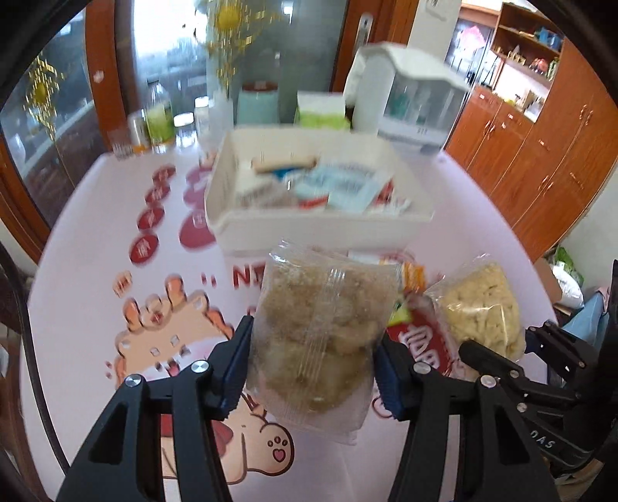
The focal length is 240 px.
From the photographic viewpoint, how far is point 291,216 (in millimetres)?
269

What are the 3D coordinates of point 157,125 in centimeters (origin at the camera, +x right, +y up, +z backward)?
(-35.7, 32.5, -41.5)

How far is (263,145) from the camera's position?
0.42 metres

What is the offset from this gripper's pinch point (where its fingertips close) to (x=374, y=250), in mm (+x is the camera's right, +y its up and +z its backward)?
(104, 51, -228)

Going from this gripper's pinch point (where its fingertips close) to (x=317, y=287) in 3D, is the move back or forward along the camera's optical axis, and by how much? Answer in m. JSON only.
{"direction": "back", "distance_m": 0.030}

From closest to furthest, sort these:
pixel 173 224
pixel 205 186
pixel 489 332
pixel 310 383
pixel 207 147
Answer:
1. pixel 310 383
2. pixel 489 332
3. pixel 173 224
4. pixel 205 186
5. pixel 207 147

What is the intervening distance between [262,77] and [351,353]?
674 mm

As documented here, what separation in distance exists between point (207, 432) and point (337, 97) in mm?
668

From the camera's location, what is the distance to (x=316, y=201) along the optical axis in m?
0.35

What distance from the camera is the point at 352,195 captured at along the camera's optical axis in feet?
1.14

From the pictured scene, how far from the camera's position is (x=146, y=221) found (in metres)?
0.34

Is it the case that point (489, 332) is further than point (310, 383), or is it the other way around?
point (489, 332)

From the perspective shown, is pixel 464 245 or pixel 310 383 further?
pixel 464 245

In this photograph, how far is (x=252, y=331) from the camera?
10.0 centimetres

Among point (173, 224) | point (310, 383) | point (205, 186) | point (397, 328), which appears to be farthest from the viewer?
point (205, 186)

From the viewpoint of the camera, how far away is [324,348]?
9.2 cm

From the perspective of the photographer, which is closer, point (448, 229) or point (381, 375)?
point (381, 375)

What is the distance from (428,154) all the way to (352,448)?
70.5 centimetres

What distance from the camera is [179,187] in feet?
1.30

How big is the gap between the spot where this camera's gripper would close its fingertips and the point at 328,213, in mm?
172

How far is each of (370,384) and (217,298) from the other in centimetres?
23.8

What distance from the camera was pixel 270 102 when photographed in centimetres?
45.8

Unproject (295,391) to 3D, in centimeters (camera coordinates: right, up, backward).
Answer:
(-0.5, -5.4, -8.8)

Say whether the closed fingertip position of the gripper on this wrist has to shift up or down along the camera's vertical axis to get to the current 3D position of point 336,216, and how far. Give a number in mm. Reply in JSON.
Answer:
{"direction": "up", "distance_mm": 88}

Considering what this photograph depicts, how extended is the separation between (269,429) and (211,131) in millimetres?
603

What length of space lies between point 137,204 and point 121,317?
23.2 centimetres

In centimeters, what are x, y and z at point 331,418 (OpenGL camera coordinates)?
(1.1, -7.0, -8.9)
